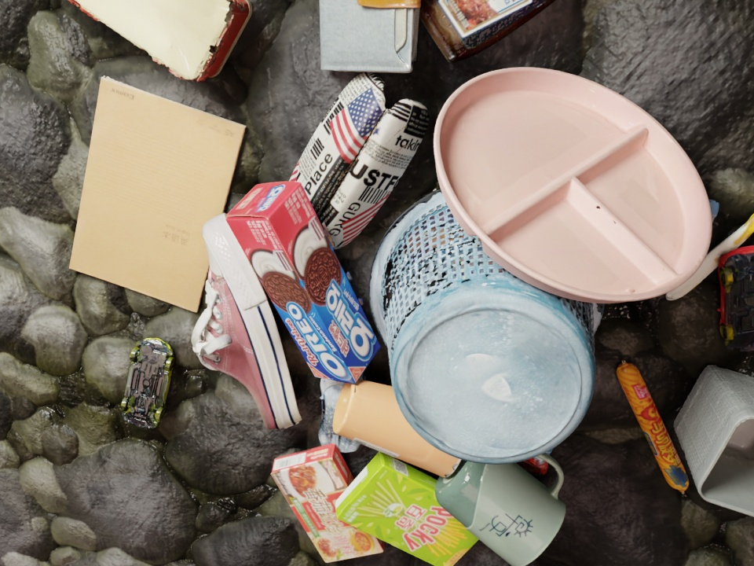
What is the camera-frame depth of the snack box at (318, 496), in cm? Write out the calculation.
Opposite edges: (300, 451), (348, 559)
True size parallel to the image plane ≈ 13.3 cm
Size in the image = √((348 − 300)² + (559 − 451)²) = 118 px
Focal length ≈ 720 px
Depth = focal length × true size ÷ size in the image = 720 × 13.3 ÷ 118 = 81.2 cm
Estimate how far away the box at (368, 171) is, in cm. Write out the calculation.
Opposite edges: (421, 103), (331, 243)
True size parallel to the image plane ≈ 15.5 cm
Size in the image = √((421 − 331)² + (243 − 103)²) = 166 px
Depth = focal length × true size ÷ size in the image = 720 × 15.5 ÷ 166 = 67.2 cm
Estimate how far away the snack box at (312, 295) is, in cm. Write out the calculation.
Opposite edges: (256, 185), (359, 379)
True size parallel to the image plane ≈ 20.7 cm
Size in the image = √((359 − 256)² + (379 − 185)²) = 220 px
Depth = focal length × true size ÷ size in the image = 720 × 20.7 ÷ 220 = 67.7 cm
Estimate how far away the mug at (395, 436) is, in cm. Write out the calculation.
Opposite edges: (334, 410), (460, 462)
True size parallel to the image plane ≈ 13.7 cm
Size in the image = √((460 − 334)² + (462 − 410)²) = 136 px
Depth = focal length × true size ÷ size in the image = 720 × 13.7 ÷ 136 = 72.5 cm
